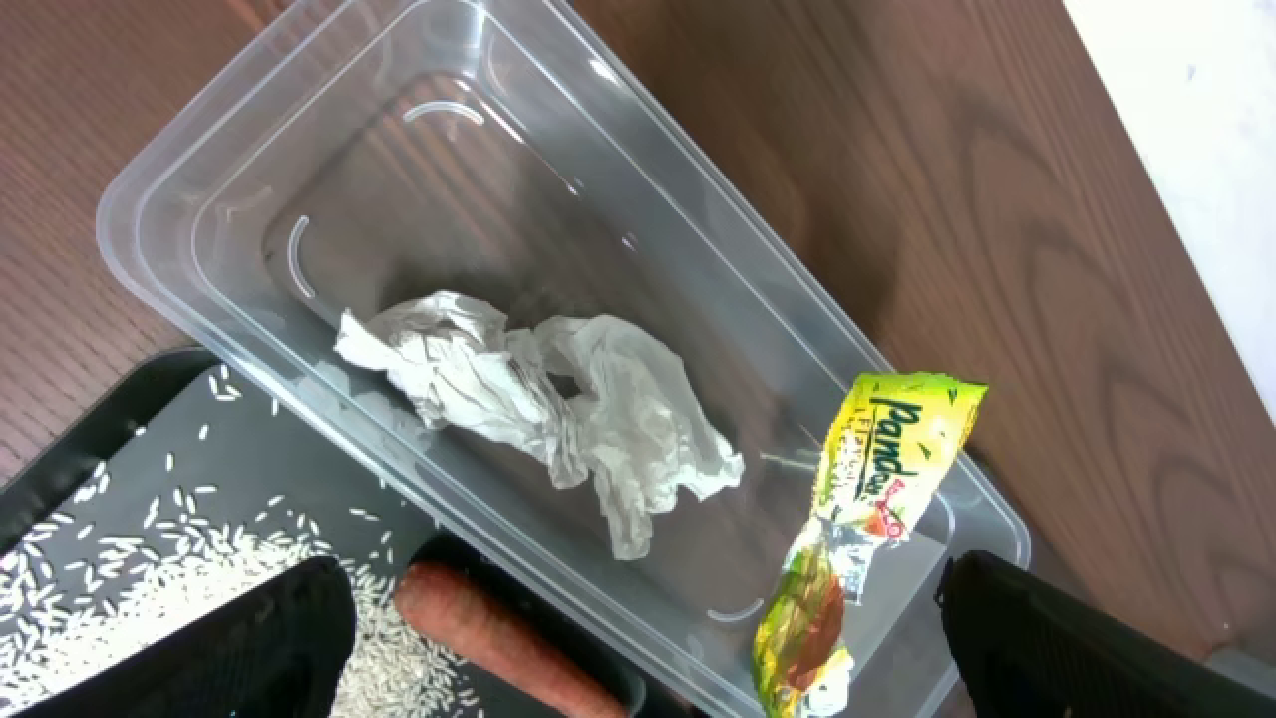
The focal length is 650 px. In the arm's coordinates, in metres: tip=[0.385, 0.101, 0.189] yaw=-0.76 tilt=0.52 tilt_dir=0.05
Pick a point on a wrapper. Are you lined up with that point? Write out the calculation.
Wrapper: at (906, 417)
Going straight down, the gripper lands at: (484, 411)
Gap right in the picture ≈ 0.137 m
Gap up in the picture ≈ 0.002 m
Picture right, in the arm's axes = (cos(yaw), sin(yaw)) = (cos(-0.76), sin(-0.76)) = (0.725, -0.689)
Picture up, in the arm's axes = (-sin(yaw), cos(yaw)) = (0.689, 0.725)
Move = gap right × picture right + gap up × picture up = 0.137 × (0.725, -0.689) + 0.002 × (0.689, 0.725) = (0.101, -0.093) m
New position = tip + move = (0.385, 0.101) + (0.101, -0.093) = (0.486, 0.008) m
Distance to move = √(0.101² + (-0.093)²) = 0.137 m
Lined up (within 0.02 m)? 0.137 ≥ 0.02, so no
